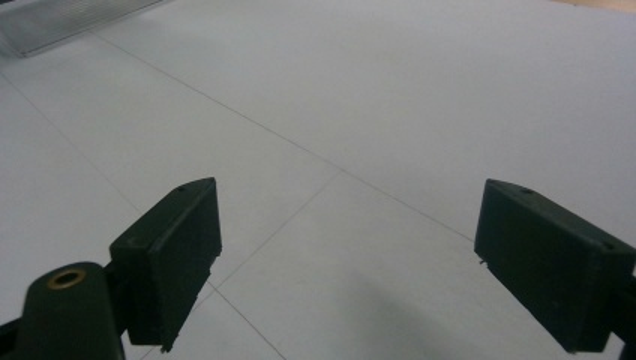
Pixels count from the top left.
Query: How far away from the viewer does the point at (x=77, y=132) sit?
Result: Around 23.5 cm.
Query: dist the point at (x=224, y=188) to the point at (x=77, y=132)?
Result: Around 13.5 cm.
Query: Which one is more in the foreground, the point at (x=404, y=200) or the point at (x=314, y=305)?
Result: The point at (x=314, y=305).
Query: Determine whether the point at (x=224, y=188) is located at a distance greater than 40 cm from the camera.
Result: No.
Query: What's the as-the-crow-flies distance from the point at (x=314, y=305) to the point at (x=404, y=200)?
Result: Around 7.2 cm.
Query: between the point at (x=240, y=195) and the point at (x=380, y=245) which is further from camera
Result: The point at (x=240, y=195).
